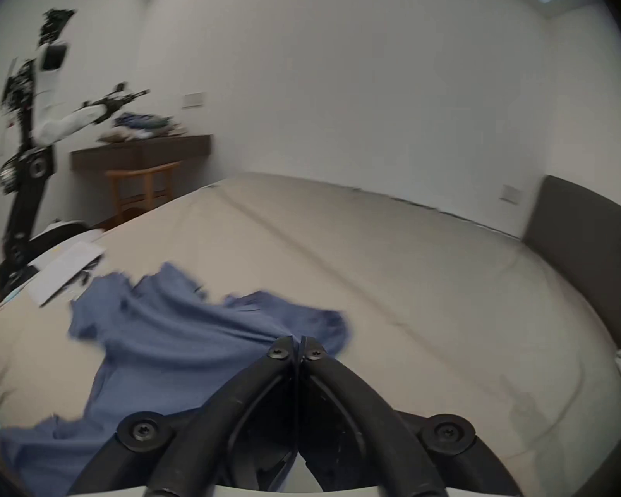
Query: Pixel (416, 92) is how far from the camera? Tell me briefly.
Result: Depth: 35.9 inches.
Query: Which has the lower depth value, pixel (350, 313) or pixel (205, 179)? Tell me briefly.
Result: Pixel (350, 313) is the nearer one.
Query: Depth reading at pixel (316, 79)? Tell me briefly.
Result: 38.7 inches.
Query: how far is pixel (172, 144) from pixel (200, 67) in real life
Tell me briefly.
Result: I'd say 26.4 inches.
